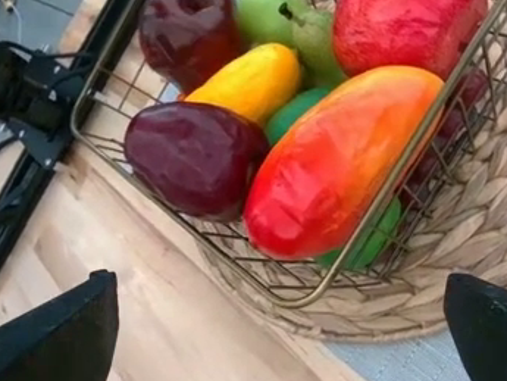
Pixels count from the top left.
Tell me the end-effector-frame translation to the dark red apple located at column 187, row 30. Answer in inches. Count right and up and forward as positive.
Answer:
(-2.0, 2.3, 10.4)
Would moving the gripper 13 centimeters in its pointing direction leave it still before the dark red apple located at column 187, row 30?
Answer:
Yes
